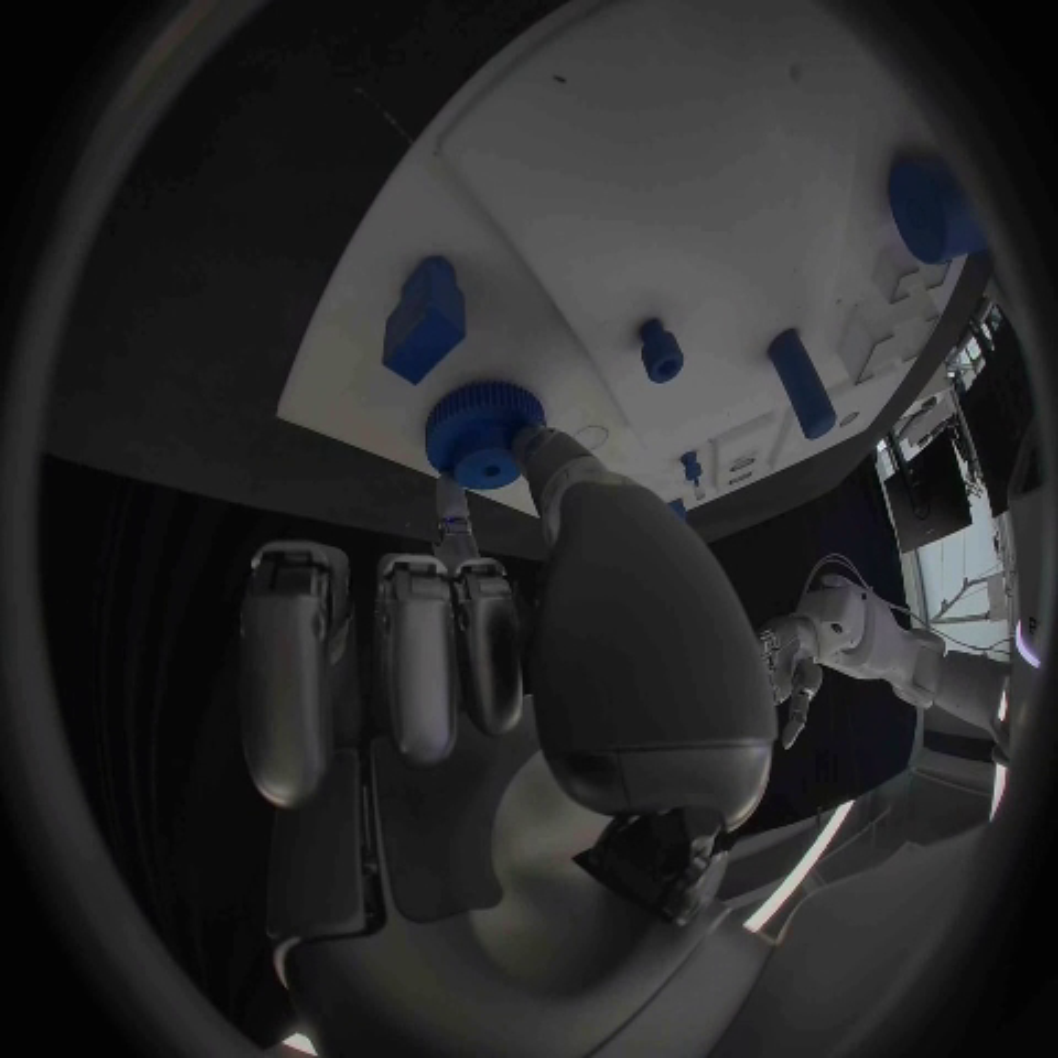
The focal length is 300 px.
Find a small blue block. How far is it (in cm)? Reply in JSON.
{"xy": [424, 316], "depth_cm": 6.2}
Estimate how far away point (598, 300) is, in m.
0.08
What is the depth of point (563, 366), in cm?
12.1
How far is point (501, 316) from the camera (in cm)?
9.5
